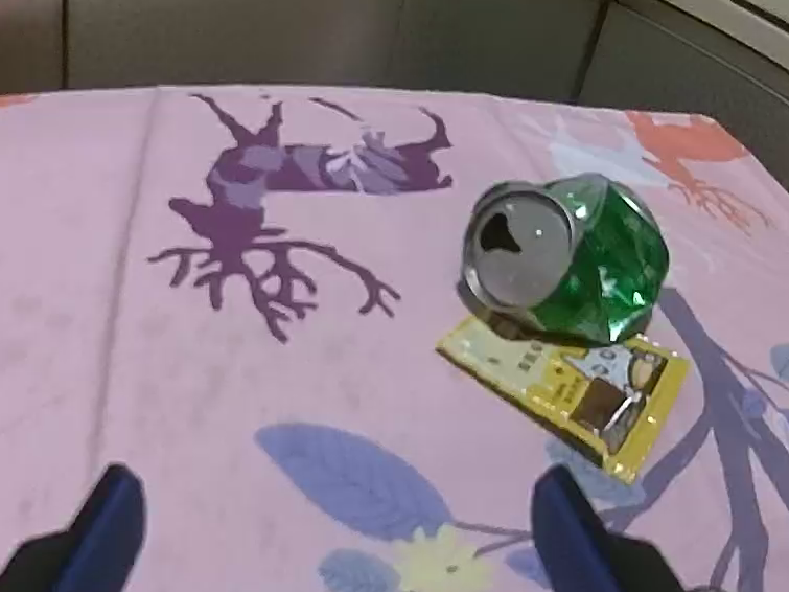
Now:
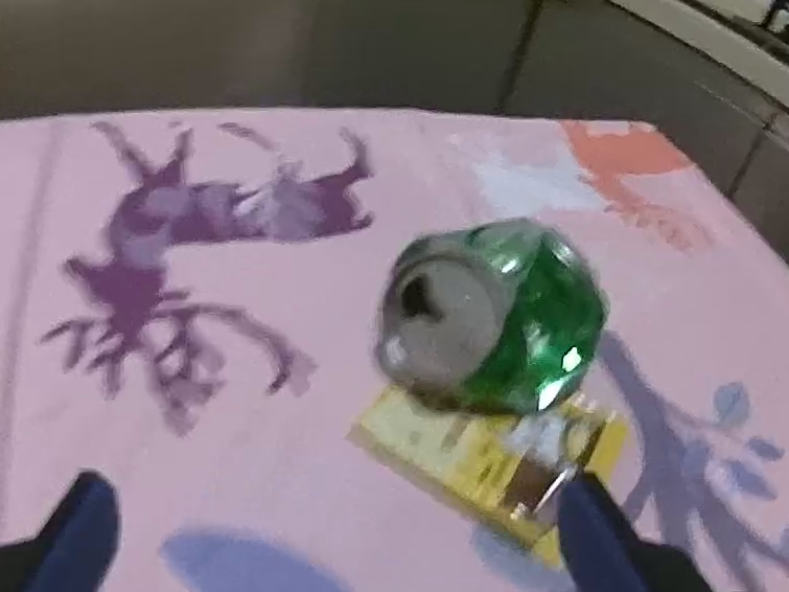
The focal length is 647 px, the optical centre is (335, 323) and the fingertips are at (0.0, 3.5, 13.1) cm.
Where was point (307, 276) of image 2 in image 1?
[393, 224]
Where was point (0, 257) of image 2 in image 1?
[104, 199]
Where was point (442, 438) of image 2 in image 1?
[519, 360]
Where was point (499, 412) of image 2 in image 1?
[570, 342]
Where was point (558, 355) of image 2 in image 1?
[625, 294]
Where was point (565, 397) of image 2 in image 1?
[632, 335]
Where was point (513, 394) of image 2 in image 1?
[584, 325]
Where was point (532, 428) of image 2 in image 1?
[601, 357]
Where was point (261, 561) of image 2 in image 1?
[349, 455]
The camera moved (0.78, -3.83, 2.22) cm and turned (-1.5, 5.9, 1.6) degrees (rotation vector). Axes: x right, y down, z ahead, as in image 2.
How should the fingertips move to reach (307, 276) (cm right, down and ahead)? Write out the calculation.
In image 1: (393, 224)
Lens distortion: small
With the camera's turn undone = (393, 224) rotated by (1.5, -5.9, -1.6) degrees = (323, 206)
Disparity in y = 206 - 276 = -70 px
Pixels from centre = 206 - 323 = -117 px
Depth = (focal length * move down - pixels from centre * move ahead) / disparity = (647 * (-3.83) - (-117) * 2.22) / (-70) = (-2478.01 - (-259.74)) / (-70) = -2218.27 / (-70) = 31.7 cm
Right of the camera = (x - centre x) * depth / focal length = (307 - 335) * 31.7 / 647 = -1.4 cm
Down from the camera = (y - centre y) * depth / focal length = (276 - 323) * 31.7 / 647 = -2.3 cm
From the fingertips = (right, down, depth) - fingertips = (-1.4, -2.3, 31.7) - (0.0, 3.5, 13.1) = (-1.4, -5.8, 18.6) cm
If I closed now, would that point be between the fingertips? no
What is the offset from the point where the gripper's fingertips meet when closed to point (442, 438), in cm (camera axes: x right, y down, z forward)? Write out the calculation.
In image 1: (519, 360)
Lens distortion: small
With the camera's turn undone = (519, 360) rotated by (1.5, -5.9, -1.6) degrees = (449, 338)
Disparity in y = 338 - 438 = -100 px
Pixels from centre = 338 - 323 = 15 px
Depth = (focal length * move down - pixels from centre * move ahead) / disparity = (647 * (-3.83) - 15 * 2.22) / (-100) = (-2478.01 - 33.3) / (-100) = -2511.31 / (-100) = 25.1 cm
Right of the camera = (x - centre x) * depth / focal length = (442 - 335) * 25.1 / 647 = 4.2 cm
Down from the camera = (y - centre y) * depth / focal length = (438 - 323) * 25.1 / 647 = 4.5 cm
From the fingertips = (right, down, depth) - fingertips = (4.2, 4.5, 25.1) - (0.0, 3.5, 13.1) = (4.2, 1.0, 12.0) cm
If I closed now, would that point be between the fingertips? no
